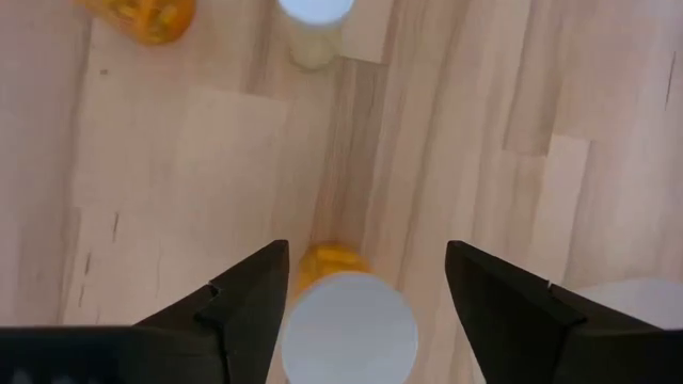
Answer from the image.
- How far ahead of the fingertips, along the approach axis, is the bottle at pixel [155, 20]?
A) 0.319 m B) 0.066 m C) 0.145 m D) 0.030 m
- B)
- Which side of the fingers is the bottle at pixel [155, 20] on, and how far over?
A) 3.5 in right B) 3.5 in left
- B)
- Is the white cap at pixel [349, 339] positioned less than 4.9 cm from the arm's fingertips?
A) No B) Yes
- B)
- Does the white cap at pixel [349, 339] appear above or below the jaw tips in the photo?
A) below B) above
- A)
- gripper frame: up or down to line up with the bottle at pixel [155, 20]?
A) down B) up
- B)
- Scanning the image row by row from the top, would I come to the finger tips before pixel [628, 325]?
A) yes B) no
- A)
